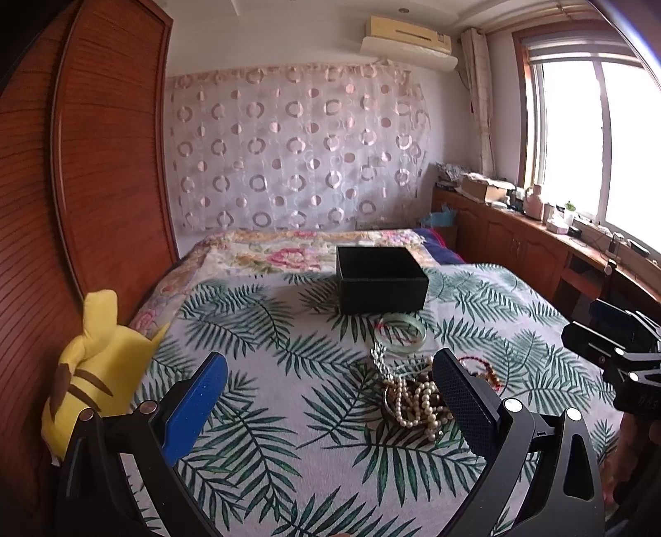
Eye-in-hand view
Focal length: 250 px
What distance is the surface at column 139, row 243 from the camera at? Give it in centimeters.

The depth is 85.9 centimeters.

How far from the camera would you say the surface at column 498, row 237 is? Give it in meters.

1.433 meters.

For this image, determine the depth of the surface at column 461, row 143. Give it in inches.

Estimated at 77.8 inches.

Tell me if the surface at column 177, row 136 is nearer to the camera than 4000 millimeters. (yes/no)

yes

